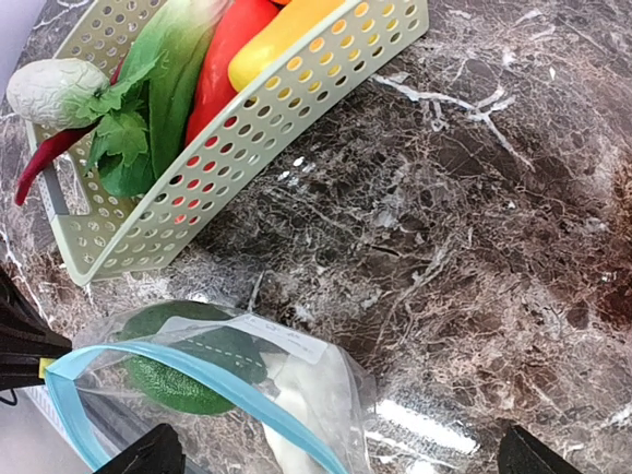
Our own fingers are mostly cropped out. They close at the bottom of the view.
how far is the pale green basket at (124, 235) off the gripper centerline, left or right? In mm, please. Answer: left by 121 mm
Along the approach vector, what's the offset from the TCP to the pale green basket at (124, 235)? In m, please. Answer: 0.112 m
